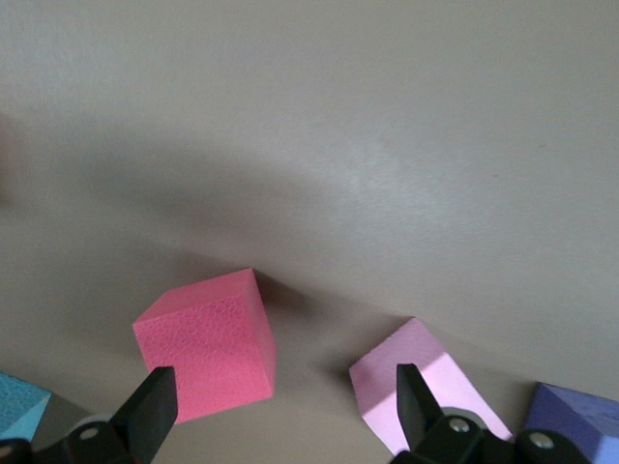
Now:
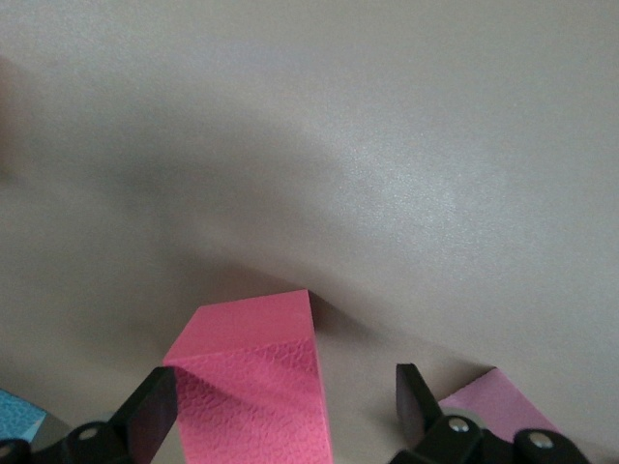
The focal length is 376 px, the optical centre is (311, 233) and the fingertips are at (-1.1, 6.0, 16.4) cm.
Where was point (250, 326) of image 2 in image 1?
[202, 296]
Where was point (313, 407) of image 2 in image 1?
[249, 348]
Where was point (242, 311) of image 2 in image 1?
[198, 289]
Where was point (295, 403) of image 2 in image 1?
[235, 346]
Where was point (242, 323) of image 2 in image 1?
[196, 295]
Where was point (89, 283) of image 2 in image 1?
[77, 282]
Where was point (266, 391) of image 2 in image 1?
[212, 340]
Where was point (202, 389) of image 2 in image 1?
[164, 341]
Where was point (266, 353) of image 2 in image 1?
[209, 309]
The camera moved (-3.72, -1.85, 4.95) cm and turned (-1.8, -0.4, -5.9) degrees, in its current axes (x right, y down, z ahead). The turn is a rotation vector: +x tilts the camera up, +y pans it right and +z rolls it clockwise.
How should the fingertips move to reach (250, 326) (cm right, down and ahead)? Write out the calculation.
Same point in image 1: (202, 296)
Lens distortion: small
Corrected for the turn = (202, 296) rotated by (1.8, 0.4, 5.9) degrees = (200, 273)
Disparity in y = 273 - 326 = -53 px
Pixels from centre = 273 - 233 = 40 px
Depth = (focal length * move down - pixels from centre * move ahead) / disparity = (376 * (-1.85) - 40 * 4.95) / (-53) = (-695.6 - 198) / (-53) = -893.6 / (-53) = 16.9 cm
Right of the camera = (x - centre x) * depth / focal length = (250 - 311) * 16.9 / 376 = -2.7 cm
Down from the camera = (y - centre y) * depth / focal length = (326 - 233) * 16.9 / 376 = 4.2 cm
From the fingertips = (right, down, depth) - fingertips = (-2.7, 4.2, 16.9) - (-1.1, 6.0, 16.4) = (-1.6, -1.8, 0.5) cm
Would closing now pinch that exact spot? maybe
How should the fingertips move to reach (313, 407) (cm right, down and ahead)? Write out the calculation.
Same point in image 1: (249, 348)
Lens distortion: small
Corrected for the turn = (249, 348) rotated by (1.8, 0.4, 5.9) degrees = (241, 328)
Disparity in y = 328 - 407 = -79 px
Pixels from centre = 328 - 233 = 95 px
Depth = (focal length * move down - pixels from centre * move ahead) / disparity = (376 * (-1.85) - 95 * 4.95) / (-79) = (-695.6 - 470.25) / (-79) = -1165.85 / (-79) = 14.8 cm
Right of the camera = (x - centre x) * depth / focal length = (313 - 311) * 14.8 / 376 = 0.1 cm
Down from the camera = (y - centre y) * depth / focal length = (407 - 233) * 14.8 / 376 = 6.8 cm
From the fingertips = (right, down, depth) - fingertips = (0.1, 6.8, 14.8) - (-1.1, 6.0, 16.4) = (1.2, 0.8, -1.6) cm
Would closing now pinch that exact spot? yes
